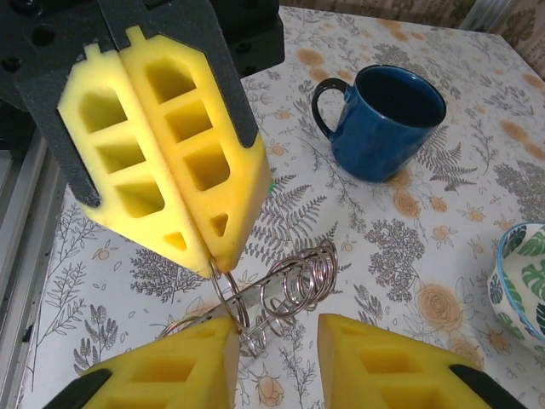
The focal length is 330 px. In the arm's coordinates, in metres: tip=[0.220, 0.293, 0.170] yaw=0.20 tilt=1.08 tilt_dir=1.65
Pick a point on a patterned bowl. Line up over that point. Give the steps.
Patterned bowl: at (521, 281)
Where the gripper would land: (226, 396)
Gap right in the picture ~ 0.263 m
Gap up in the picture ~ 0.091 m
Picture right, in the arm's axes = (cos(yaw), sin(yaw)) = (cos(0.20), sin(0.20)) = (0.980, 0.199)
Picture up, in the arm's axes = (-sin(yaw), cos(yaw)) = (-0.199, 0.980)
Move = gap right * picture right + gap up * picture up = 0.263 * (0.980, 0.199) + 0.091 * (-0.199, 0.980) = (0.240, 0.142) m
Goal = tip + move = (0.220, 0.293) + (0.240, 0.142) = (0.460, 0.435) m
Length of the move = sqrt(0.240**2 + 0.142**2) = 0.279 m
Lined up before moving (within 0.02 m)? 0.279 >= 0.02, so no
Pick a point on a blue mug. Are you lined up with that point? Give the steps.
Blue mug: at (383, 118)
Where the gripper would land: (226, 396)
Gap right in the picture ~ 0.110 m
Gap up in the picture ~ 0.196 m
Picture right, in the arm's axes = (cos(yaw), sin(yaw)) = (cos(0.20), sin(0.20)) = (0.980, 0.199)
Picture up, in the arm's axes = (-sin(yaw), cos(yaw)) = (-0.199, 0.980)
Move = gap right * picture right + gap up * picture up = 0.110 * (0.980, 0.199) + 0.196 * (-0.199, 0.980) = (0.069, 0.214) m
Goal = tip + move = (0.220, 0.293) + (0.069, 0.214) = (0.289, 0.507) m
Length of the move = sqrt(0.069**2 + 0.214**2) = 0.225 m
Lined up (within 0.02 m)? 0.225 >= 0.02, so no
